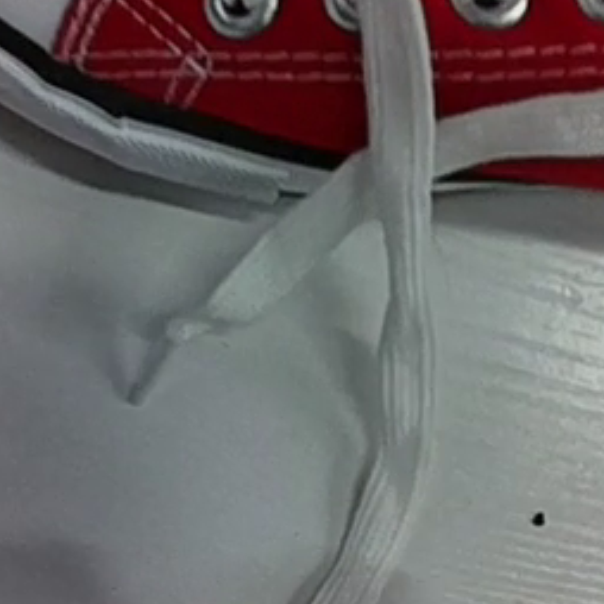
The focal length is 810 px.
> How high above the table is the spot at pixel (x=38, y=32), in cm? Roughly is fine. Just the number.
4
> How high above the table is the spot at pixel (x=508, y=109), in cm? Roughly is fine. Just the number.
5
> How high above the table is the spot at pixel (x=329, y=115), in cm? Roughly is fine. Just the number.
4
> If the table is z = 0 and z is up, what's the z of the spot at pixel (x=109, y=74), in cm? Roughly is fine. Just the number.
4
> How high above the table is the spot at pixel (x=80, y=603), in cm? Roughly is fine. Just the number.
0
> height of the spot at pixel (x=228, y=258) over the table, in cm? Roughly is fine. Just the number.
0
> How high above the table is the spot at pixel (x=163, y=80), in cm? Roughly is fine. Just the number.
4
